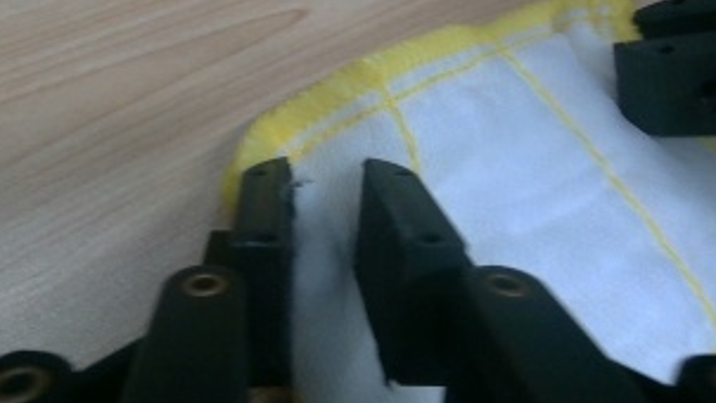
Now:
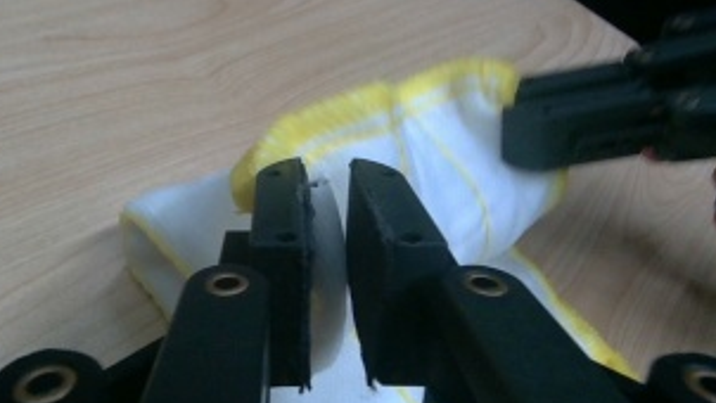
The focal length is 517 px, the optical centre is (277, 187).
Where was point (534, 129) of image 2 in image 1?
moved
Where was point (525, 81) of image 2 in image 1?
moved
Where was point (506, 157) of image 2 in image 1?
moved
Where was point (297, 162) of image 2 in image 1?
moved
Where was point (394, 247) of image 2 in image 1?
on the gripper
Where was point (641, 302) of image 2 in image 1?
out of view
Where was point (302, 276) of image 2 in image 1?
on the gripper
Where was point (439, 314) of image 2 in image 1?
on the gripper
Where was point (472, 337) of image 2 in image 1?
on the gripper
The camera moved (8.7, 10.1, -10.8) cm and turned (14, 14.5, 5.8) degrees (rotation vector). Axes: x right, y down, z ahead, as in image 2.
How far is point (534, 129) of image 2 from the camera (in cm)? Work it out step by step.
Match in image 1: it moved, so can't triangulate
Depth by eye: about 15.5 cm
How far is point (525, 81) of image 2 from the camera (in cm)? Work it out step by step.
Match in image 1: it moved, so can't triangulate
Depth by eye: about 16.6 cm
